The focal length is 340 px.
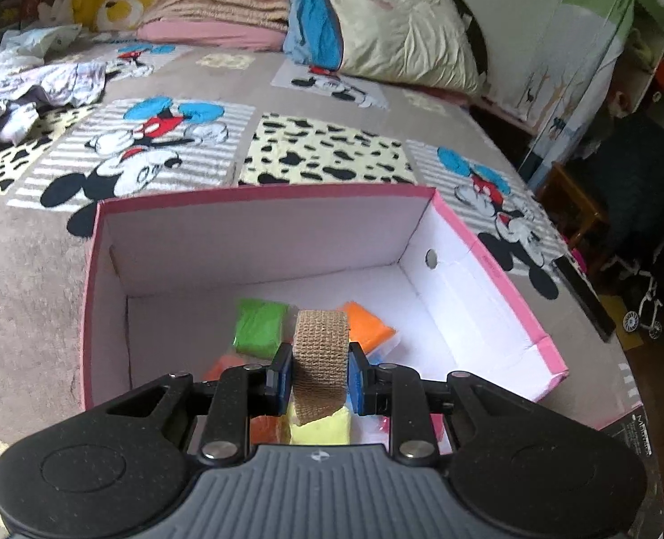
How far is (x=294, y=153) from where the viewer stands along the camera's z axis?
1.569 ft

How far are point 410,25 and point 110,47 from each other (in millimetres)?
1023

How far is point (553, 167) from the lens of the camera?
1.317 metres

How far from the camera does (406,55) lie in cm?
87.2

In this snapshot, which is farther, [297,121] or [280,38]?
[280,38]

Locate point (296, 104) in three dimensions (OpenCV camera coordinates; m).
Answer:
(-0.070, -0.332, 0.618)

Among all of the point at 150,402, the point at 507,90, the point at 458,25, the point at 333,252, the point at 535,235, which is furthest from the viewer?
the point at 507,90

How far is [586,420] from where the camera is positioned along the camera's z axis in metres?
0.284

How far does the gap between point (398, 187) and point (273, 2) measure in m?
1.055

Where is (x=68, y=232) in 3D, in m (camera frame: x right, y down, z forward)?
(-0.282, -0.040, 0.277)

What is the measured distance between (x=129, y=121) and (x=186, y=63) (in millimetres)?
379

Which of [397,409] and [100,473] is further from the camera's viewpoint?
[397,409]

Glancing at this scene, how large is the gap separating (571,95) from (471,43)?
56.8 cm

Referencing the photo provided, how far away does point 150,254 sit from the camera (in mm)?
229

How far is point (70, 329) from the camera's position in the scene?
0.217 metres

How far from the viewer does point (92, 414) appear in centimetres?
6.0

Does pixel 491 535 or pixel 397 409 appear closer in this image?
pixel 491 535

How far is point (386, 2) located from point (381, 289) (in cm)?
109.3

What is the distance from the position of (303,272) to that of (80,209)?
27.1 cm

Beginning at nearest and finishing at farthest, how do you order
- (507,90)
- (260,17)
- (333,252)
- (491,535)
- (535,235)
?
(491,535) → (333,252) → (535,235) → (260,17) → (507,90)

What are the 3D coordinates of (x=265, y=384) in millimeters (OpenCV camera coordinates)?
(-20, 36, 98)

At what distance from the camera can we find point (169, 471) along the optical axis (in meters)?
0.049

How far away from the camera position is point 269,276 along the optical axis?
0.995 ft
